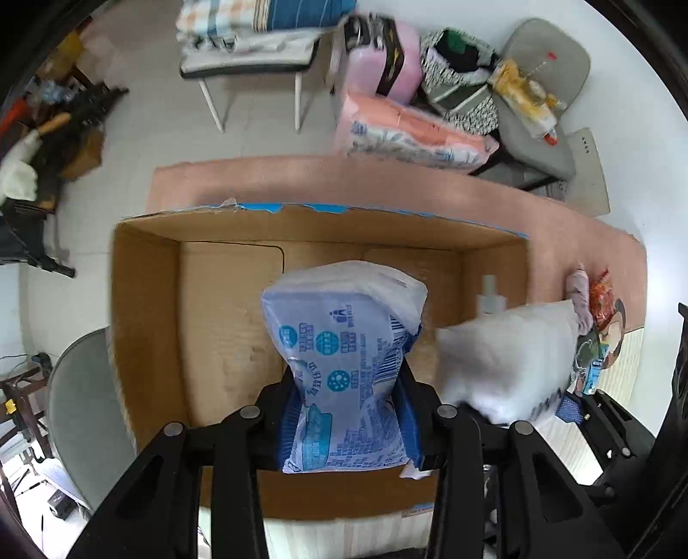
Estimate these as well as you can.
ok so pixel column 193, row 213 and pixel column 165, row 385, which one is further away from the camera in this shot
Use a full sentence.
In terms of distance to the camera, between pixel column 193, row 213 and pixel column 165, row 385 the larger belongs to pixel column 165, row 385.
What's the range from the camera to the point located at column 387, row 181? A rough figure will do. Use a full sentence.
The camera is separated from the point located at column 387, row 181 by 27 cm.
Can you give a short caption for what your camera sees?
Gripper holding a printed package over a cardboard box
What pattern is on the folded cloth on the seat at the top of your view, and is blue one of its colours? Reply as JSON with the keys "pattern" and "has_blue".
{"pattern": "checked", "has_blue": true}
Measure the open cardboard box located at column 145, row 326 to the point located at column 387, row 181, straight line. A rough figure will do. Use a full sentence.
The open cardboard box located at column 145, row 326 and the point located at column 387, row 181 are 28 cm apart.
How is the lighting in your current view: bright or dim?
Bright
How far is the open cardboard box located at column 145, row 326 from me, looking through this camera? A rough figure will do. Use a full sentence.
The range from the camera to the open cardboard box located at column 145, row 326 is 18 cm.
